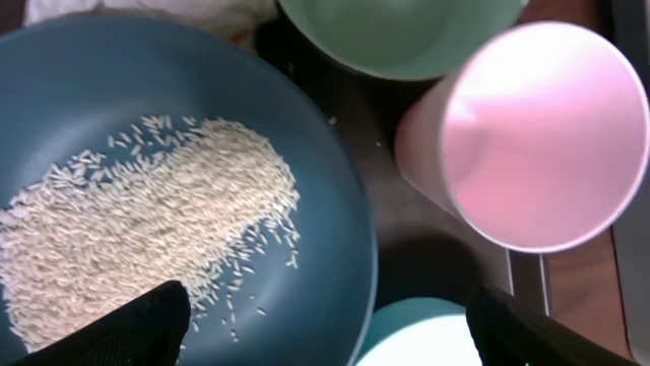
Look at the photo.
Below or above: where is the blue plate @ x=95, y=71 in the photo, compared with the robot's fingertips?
above
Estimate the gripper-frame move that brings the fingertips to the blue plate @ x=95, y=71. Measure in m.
left by 0.102 meters / up by 0.053 meters / forward by 0.081 meters
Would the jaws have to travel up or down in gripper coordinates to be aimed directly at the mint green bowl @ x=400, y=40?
up
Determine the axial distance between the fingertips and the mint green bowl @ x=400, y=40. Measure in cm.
12.8 centimeters
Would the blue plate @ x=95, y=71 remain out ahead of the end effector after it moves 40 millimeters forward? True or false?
true
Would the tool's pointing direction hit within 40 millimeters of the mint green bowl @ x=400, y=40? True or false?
false
